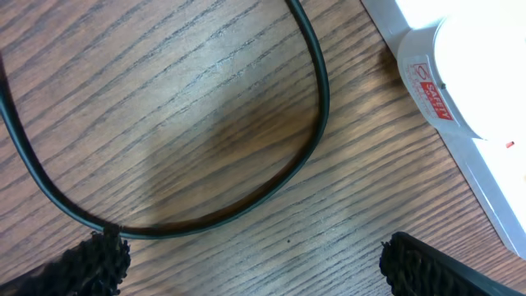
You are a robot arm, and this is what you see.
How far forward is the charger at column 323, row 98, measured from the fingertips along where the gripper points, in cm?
6.0 centimeters
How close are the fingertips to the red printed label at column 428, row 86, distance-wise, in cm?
8.4 centimeters
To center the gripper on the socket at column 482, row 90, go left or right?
right
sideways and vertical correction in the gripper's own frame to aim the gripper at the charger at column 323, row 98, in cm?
right: 3.1 centimeters, then up: 3.8 centimeters
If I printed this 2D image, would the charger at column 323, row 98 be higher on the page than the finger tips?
yes
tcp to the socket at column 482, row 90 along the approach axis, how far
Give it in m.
0.017 meters
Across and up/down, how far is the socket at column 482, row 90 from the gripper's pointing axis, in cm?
right: 7.4 centimeters, then up: 5.2 centimeters
